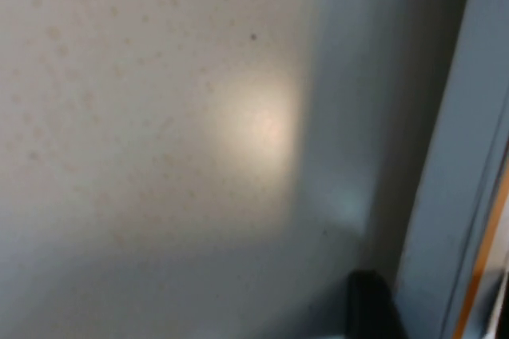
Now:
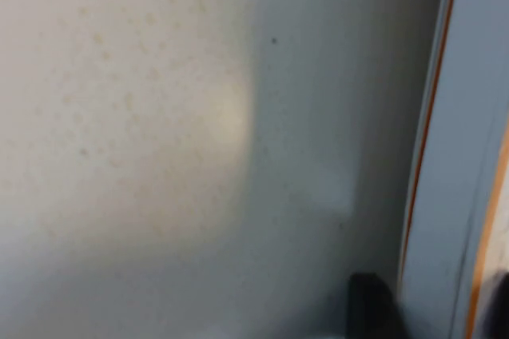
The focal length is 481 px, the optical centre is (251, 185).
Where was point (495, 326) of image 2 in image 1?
moved
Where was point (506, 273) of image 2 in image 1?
moved
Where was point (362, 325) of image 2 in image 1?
on the gripper
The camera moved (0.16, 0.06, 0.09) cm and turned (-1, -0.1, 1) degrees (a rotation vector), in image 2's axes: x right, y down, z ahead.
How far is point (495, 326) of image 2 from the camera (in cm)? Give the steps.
In image 1: it moved, so can't triangulate
Depth by eye ≈ 11.4 cm
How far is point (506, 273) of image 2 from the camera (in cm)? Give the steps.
In image 1: it moved, so can't triangulate
Depth by eye ≈ 10.9 cm
